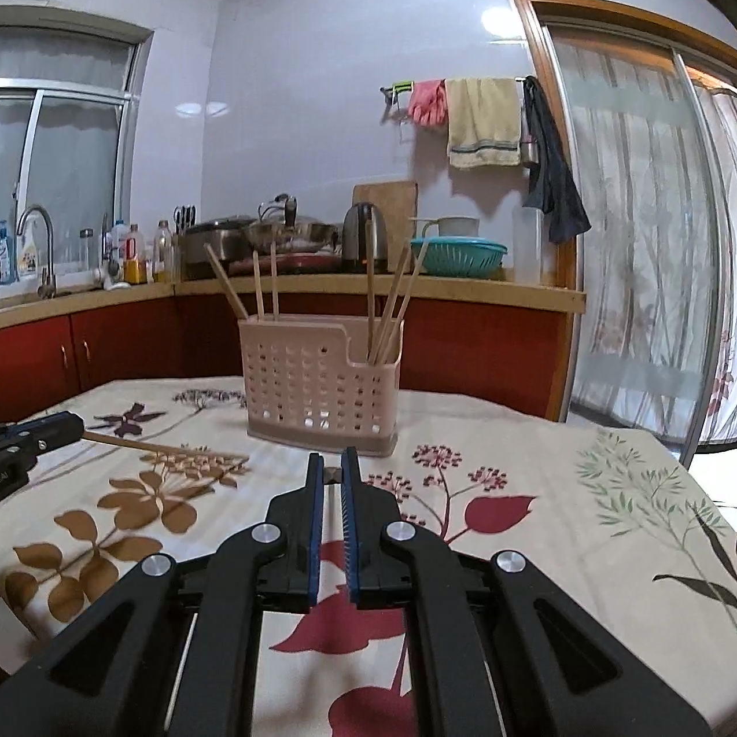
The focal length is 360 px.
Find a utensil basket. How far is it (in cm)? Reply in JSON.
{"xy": [313, 388], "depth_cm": 38.8}
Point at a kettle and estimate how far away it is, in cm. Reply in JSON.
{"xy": [364, 221], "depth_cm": 98.3}
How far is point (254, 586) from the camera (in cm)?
6.1
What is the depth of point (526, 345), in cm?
59.4
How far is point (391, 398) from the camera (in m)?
0.378
